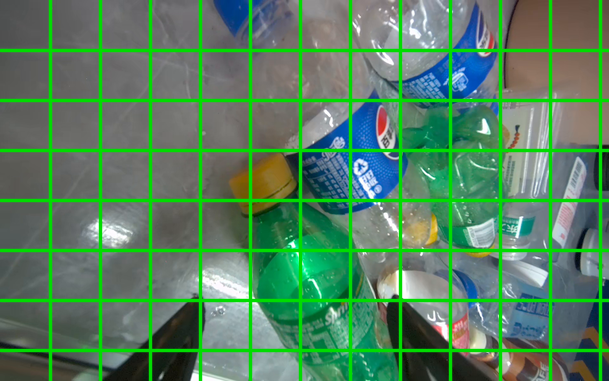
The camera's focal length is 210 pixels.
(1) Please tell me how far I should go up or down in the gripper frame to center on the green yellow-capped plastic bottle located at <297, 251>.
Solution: Estimate: 2 centimetres up.
